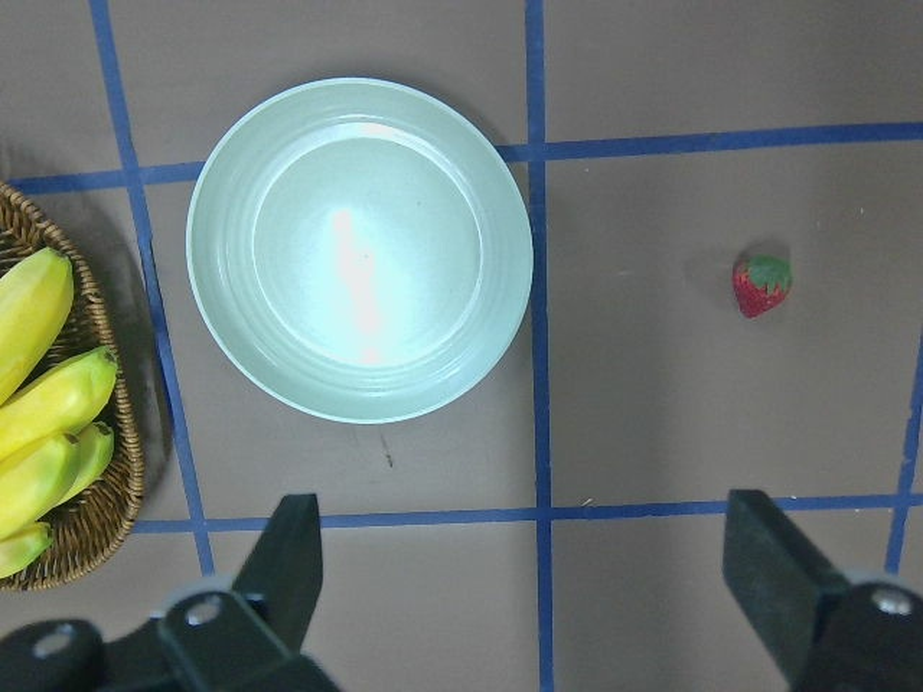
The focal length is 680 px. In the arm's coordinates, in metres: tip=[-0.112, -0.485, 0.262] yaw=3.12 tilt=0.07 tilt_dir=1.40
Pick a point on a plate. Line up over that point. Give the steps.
Plate: at (361, 238)
Where the gripper would land: (506, 297)
Error right in the image ≈ -0.084 m
Error up in the image ≈ 0.034 m
Image right, in the arm's axes = (cos(yaw), sin(yaw)) = (cos(3.12), sin(3.12)) = (-1.000, 0.022)
Image up, in the arm's axes = (-sin(yaw), cos(yaw)) = (-0.022, -1.000)
Move = error right × image right + error up × image up = -0.084 × (-1.000, 0.022) + 0.034 × (-0.022, -1.000) = (0.083, -0.036) m
Goal = tip + move = (-0.112, -0.485) + (0.083, -0.036) = (-0.029, -0.521) m
Distance to move = √(0.083² + (-0.036)²) = 0.090 m
Lined up to begin with (within 0.02 m)? 0.090 ≥ 0.02, so no
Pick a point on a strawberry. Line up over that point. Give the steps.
Strawberry: at (760, 274)
Where the gripper would land: (506, 297)
Error right in the image ≈ 0.144 m
Error up in the image ≈ 0.012 m
Image right, in the arm's axes = (cos(yaw), sin(yaw)) = (cos(3.12), sin(3.12)) = (-1.000, 0.022)
Image up, in the arm's axes = (-sin(yaw), cos(yaw)) = (-0.022, -1.000)
Move = error right × image right + error up × image up = 0.144 × (-1.000, 0.022) + 0.012 × (-0.022, -1.000) = (-0.144, -0.009) m
Goal = tip + move = (-0.112, -0.485) + (-0.144, -0.009) = (-0.256, -0.494) m
Distance to move = √((-0.144)² + (-0.009)²) = 0.144 m
Lined up to begin with (within 0.02 m)? 0.144 ≥ 0.02, so no
